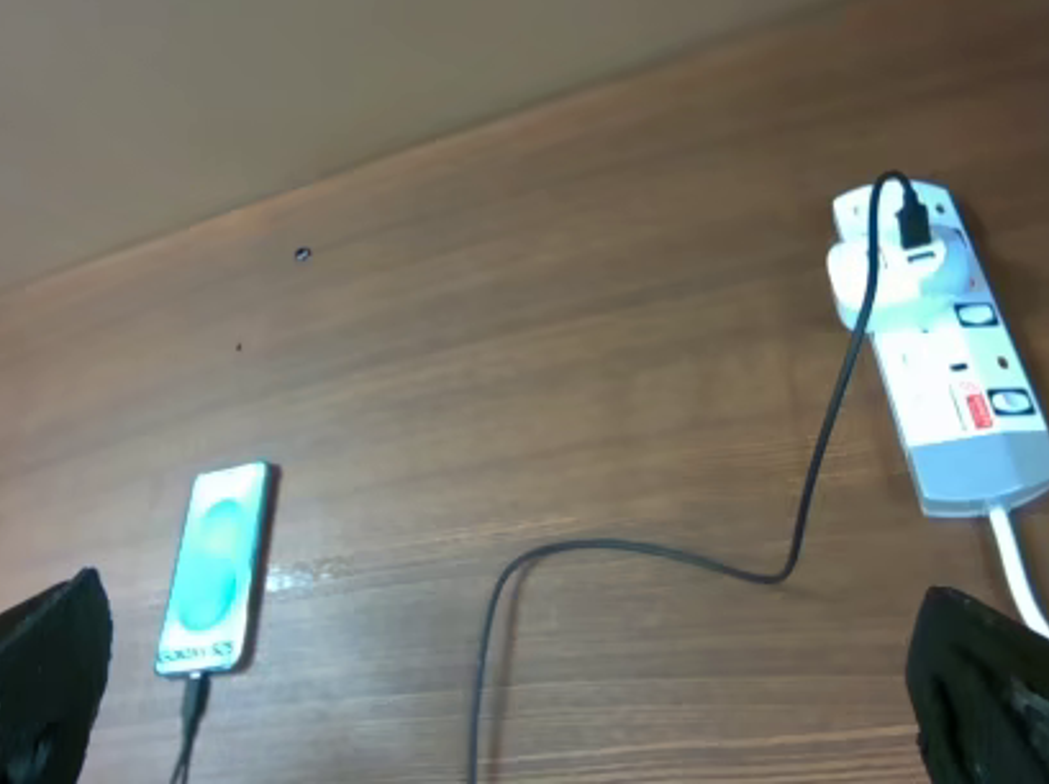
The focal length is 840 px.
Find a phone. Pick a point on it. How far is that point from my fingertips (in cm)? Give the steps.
Where the fingertips would meet: pixel (508, 625), depth ≈ 9.5 cm
Phone: pixel (214, 608), depth ≈ 55.0 cm
Ahead = object depth - fingertip depth = 55.0 - 9.5 = 45.5 cm
Right of the fingertips ≈ -19.6 cm
Down from the fingertips ≈ 15.7 cm
Straight-line distance = sqrt(ahead^2 + right^2 + down^2) = sqrt(45.5^2 + (-19.6)^2 + 15.7^2) = 52.0 cm
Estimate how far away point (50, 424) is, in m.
0.737
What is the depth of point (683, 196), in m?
0.595
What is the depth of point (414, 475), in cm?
55.4
